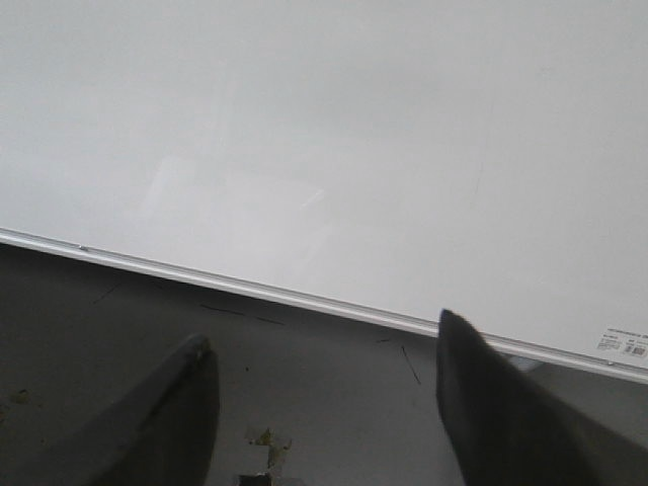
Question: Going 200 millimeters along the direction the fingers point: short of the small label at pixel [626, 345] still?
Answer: yep

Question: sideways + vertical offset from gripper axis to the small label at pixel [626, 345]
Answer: Shift 268 millimeters to the right and 183 millimeters down.

